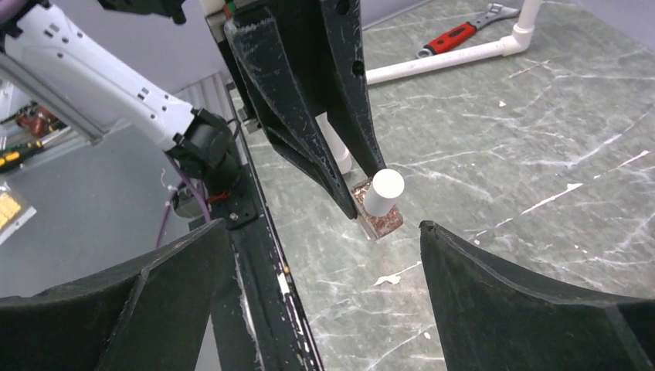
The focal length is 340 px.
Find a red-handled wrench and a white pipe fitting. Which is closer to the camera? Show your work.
Red-handled wrench: pixel (435, 46), depth: about 65.1 cm
White pipe fitting: pixel (385, 188), depth: about 16.2 cm
Compare the depths: 16.2 < 65.1
Closer: white pipe fitting
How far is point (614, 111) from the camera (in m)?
0.522
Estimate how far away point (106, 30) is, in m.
0.601
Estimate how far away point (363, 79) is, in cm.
18.3
